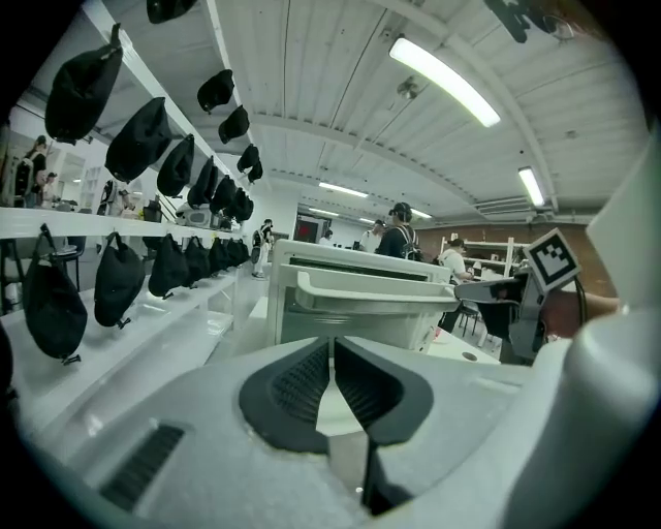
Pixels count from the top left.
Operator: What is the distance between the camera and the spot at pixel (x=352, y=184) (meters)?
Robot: Roughly 3.885 m.
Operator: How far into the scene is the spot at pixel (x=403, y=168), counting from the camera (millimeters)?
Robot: The camera is 2455 mm from the spot at pixel (x=403, y=168).
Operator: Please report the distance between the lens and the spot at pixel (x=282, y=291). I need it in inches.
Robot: It's 10.5 in away.
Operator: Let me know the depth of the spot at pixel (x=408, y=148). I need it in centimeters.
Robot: It's about 205.8 cm away.
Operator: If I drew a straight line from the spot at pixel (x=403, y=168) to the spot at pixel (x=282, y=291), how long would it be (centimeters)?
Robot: My estimate is 314.5 cm.
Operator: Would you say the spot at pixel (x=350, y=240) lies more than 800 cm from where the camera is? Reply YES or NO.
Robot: NO.
